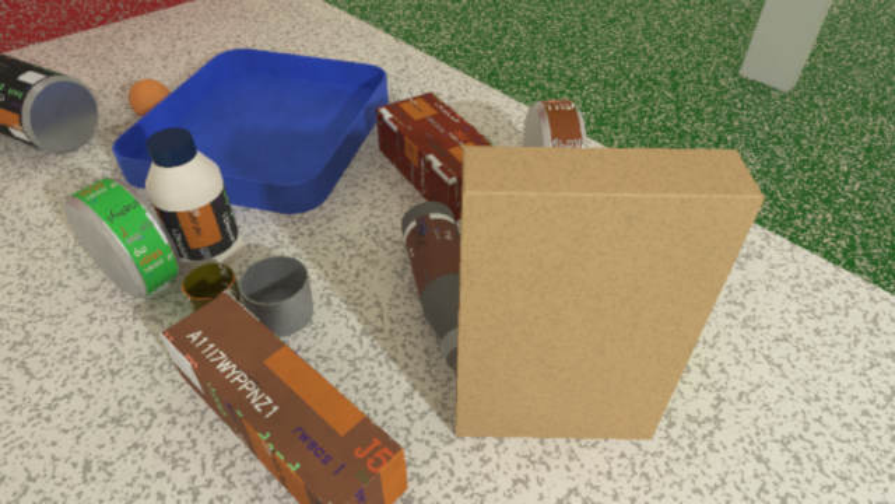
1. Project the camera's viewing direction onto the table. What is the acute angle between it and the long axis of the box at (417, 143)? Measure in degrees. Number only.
32
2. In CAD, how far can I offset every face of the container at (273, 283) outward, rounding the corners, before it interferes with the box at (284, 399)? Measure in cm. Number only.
0.8
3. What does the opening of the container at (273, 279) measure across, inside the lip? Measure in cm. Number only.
4.5
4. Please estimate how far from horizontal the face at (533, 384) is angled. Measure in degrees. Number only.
90
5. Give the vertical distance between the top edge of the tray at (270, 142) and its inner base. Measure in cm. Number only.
2.8
